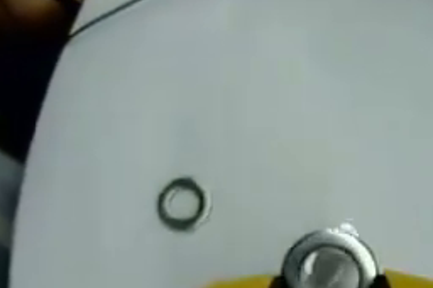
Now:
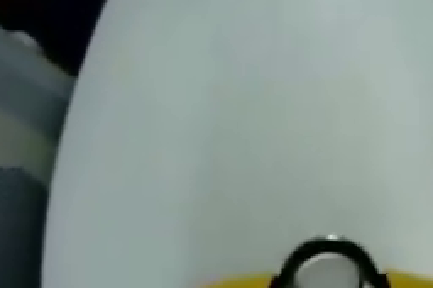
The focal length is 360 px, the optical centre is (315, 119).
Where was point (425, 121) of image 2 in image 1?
[289, 214]
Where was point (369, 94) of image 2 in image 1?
[247, 192]
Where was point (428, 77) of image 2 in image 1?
[296, 176]
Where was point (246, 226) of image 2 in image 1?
out of view
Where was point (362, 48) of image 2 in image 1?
[245, 151]
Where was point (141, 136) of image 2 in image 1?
[79, 219]
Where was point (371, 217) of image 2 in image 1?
out of view
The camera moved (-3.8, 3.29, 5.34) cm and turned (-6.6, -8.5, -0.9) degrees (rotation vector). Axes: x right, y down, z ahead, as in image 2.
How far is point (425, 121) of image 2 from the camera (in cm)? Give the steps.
Match in image 1: (289, 214)
Lens distortion: small
With the camera's turn undone = (289, 214) rotated by (6.6, 8.5, 0.9) degrees = (341, 171)
Disparity in x = 341 - 425 = -84 px
Pixels from centre = 341 - 315 = 26 px
Depth = (focal length · move right - pixels from centre · move ahead) / disparity = (360 · (-3.8) - 26 · 5.34) / (-84) = (-1368 - 138.84) / (-84) = -1506.84 / (-84) = 17.9 cm
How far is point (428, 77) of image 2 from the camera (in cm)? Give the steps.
Match in image 1: (296, 176)
Lens distortion: too large to triangulate
Depth ≈ 18.3 cm
